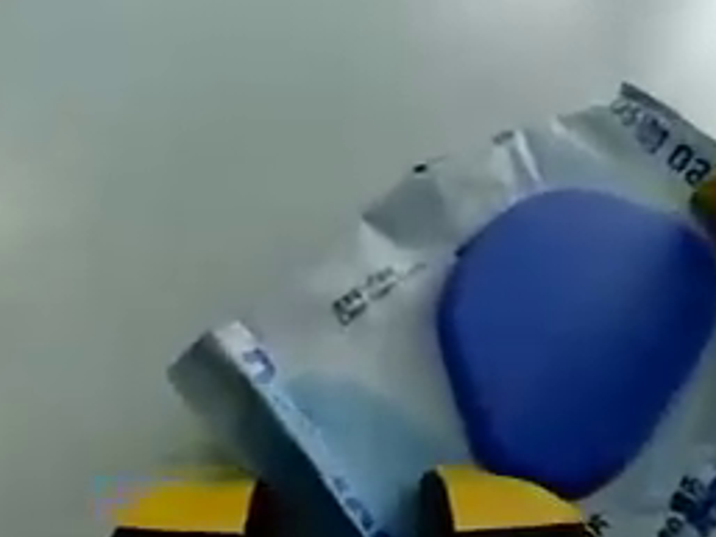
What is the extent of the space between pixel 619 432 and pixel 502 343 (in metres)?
0.04

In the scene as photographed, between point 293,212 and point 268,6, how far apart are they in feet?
0.42

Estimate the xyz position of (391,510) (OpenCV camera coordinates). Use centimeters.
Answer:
(0.7, 5.1, 11.7)

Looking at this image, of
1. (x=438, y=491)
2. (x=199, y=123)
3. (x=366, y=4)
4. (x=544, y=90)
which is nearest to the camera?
(x=438, y=491)

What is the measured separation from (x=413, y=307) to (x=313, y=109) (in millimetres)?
93

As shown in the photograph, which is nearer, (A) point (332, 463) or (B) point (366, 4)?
(A) point (332, 463)

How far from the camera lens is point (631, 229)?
0.571 ft

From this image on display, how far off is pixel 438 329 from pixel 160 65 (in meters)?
0.15

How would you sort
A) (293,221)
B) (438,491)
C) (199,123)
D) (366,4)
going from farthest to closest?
(366,4), (199,123), (293,221), (438,491)

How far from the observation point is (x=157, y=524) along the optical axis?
3.55 inches

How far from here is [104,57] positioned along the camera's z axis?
0.706 feet

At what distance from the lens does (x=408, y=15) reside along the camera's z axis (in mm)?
257

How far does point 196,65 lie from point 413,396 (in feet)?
0.51

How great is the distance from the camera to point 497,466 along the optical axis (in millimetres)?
128

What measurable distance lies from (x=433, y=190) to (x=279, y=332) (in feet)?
0.20

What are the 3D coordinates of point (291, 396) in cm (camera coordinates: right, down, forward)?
(-1.5, 2.9, 12.9)

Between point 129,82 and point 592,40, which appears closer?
point 129,82

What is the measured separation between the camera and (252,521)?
9.5cm

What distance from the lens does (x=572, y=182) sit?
0.609 ft

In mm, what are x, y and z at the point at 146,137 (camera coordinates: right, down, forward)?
(-73, -45, 190)

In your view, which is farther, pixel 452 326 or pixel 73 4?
pixel 73 4

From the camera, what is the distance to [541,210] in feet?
0.57

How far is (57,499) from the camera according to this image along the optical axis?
0.387 ft
